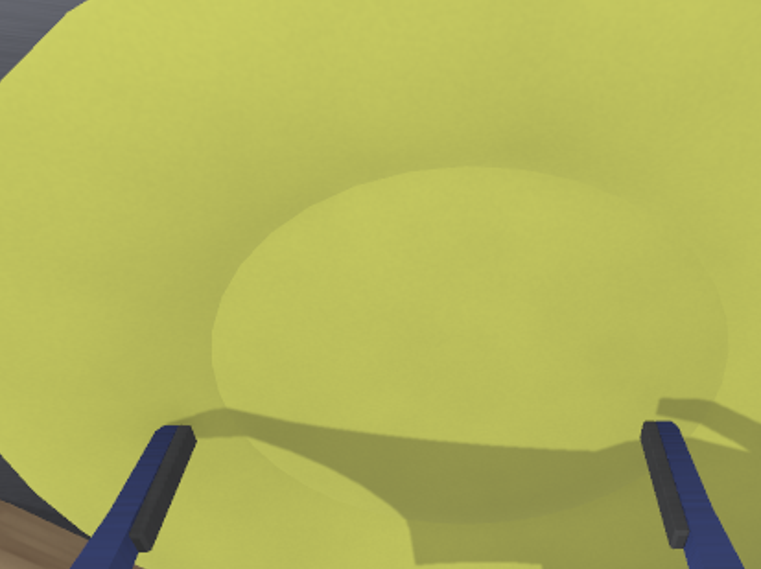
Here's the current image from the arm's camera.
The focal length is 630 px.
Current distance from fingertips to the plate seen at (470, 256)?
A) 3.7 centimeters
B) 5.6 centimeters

A

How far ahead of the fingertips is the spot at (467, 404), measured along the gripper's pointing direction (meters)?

0.006 meters.

